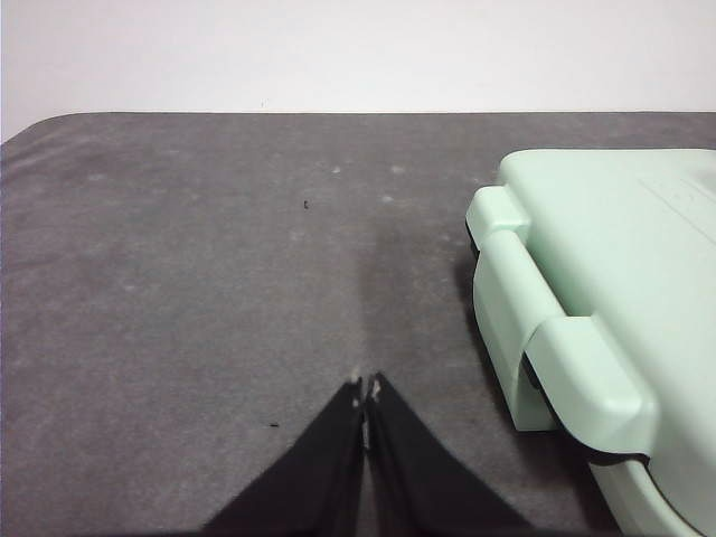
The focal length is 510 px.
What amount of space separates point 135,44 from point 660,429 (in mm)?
674

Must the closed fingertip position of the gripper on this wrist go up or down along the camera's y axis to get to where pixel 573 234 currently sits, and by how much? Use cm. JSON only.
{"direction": "up", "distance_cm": 4.6}

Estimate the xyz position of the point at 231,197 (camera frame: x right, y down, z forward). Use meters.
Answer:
(-0.124, -0.066, 0.465)

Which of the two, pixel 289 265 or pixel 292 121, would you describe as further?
pixel 292 121

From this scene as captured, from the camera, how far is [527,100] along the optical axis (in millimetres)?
694

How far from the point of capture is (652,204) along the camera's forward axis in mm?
267

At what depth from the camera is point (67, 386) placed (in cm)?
27.2

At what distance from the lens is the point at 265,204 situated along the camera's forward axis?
0.454 metres

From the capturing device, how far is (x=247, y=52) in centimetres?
63.4

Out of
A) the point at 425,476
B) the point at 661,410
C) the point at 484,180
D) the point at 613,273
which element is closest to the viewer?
the point at 425,476

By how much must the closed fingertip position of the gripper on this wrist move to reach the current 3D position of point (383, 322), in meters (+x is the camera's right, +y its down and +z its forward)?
(0.010, 0.004, 0.197)

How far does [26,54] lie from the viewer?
61.7 cm

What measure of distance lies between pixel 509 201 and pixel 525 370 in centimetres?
10.6

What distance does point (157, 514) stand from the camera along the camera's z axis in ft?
0.703

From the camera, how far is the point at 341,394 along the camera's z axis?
0.348 ft

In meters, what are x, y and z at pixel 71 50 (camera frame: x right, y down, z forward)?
(-0.359, -0.265, 0.619)

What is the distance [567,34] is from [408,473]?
70.6 cm

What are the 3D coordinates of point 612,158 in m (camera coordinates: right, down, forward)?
(0.154, -0.070, 0.320)

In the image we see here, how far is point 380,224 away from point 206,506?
26.5 cm

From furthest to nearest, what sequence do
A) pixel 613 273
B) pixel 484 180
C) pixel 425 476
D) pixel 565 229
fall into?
pixel 484 180, pixel 565 229, pixel 613 273, pixel 425 476

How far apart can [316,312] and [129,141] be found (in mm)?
386

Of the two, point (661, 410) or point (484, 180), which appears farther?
point (484, 180)

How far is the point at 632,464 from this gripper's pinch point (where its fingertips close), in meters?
0.112

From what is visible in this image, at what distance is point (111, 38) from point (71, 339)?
46.7 centimetres

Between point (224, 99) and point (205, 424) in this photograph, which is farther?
point (224, 99)

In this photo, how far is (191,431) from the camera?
0.818 ft

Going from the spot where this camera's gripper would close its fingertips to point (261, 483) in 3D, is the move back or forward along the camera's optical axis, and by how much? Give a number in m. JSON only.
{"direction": "back", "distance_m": 0.047}
